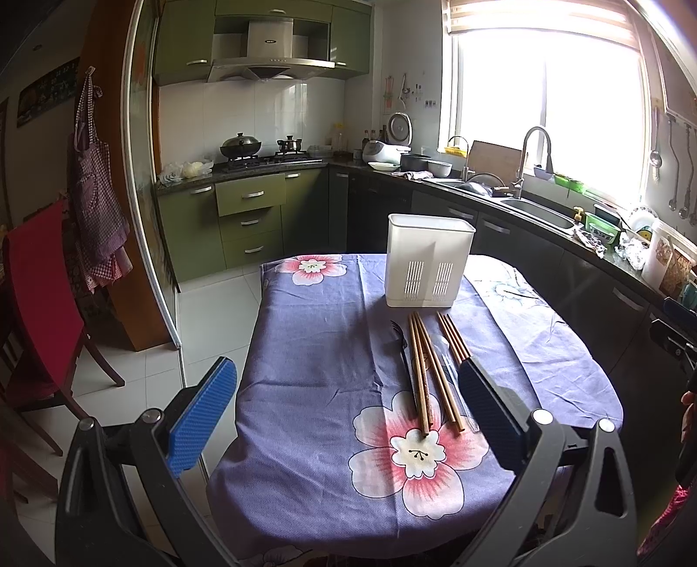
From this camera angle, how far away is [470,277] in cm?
60.1

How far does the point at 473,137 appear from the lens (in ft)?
5.09

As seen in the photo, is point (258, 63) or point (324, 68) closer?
point (258, 63)

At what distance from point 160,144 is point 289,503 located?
7.970 ft

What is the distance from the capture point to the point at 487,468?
22.6cm

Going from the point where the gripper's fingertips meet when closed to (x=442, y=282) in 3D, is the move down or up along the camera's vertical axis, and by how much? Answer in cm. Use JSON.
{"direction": "up", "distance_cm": 4.1}

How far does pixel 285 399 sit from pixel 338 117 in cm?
272.2

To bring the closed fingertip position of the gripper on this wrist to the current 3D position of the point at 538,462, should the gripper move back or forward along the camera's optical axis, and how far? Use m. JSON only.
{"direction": "back", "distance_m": 0.086}

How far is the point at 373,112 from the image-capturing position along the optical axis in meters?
1.99

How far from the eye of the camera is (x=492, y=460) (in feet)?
0.77

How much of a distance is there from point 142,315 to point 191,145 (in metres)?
1.45

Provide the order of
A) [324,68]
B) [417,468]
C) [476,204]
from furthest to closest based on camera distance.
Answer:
1. [324,68]
2. [476,204]
3. [417,468]

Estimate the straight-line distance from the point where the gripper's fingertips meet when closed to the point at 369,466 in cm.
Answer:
19.9

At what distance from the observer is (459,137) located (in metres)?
1.52

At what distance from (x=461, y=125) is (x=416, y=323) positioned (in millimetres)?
1836

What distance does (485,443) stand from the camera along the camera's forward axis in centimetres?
25.5

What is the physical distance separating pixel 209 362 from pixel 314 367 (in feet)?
3.80

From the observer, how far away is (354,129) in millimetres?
2251

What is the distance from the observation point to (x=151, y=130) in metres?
1.29

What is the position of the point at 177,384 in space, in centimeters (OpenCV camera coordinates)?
(-85.2, 50.2, 110.0)

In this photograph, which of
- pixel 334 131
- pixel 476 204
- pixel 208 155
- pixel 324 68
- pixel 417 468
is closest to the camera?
pixel 417 468

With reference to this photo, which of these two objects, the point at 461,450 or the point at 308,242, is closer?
the point at 461,450

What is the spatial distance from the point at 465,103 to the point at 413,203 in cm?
104.7

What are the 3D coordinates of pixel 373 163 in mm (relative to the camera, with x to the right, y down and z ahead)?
(181, -786, 1600)

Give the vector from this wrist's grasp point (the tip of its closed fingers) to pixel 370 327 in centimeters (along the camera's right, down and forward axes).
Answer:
(4.2, 3.6, 31.6)

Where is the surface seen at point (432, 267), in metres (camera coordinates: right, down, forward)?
(0.149, -0.032, 0.448)

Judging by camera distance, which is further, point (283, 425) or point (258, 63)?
point (258, 63)
